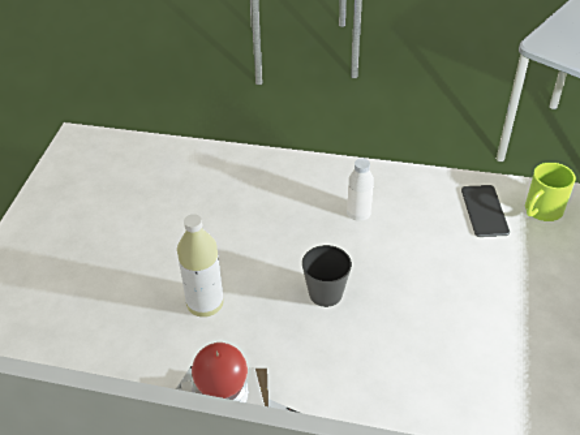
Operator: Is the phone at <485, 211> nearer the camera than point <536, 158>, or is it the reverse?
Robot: The phone at <485, 211>, I think.
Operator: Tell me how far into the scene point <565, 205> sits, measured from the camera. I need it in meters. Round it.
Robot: I'd estimate 1.6 m.
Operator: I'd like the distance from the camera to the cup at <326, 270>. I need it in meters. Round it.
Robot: Its depth is about 1.5 m.
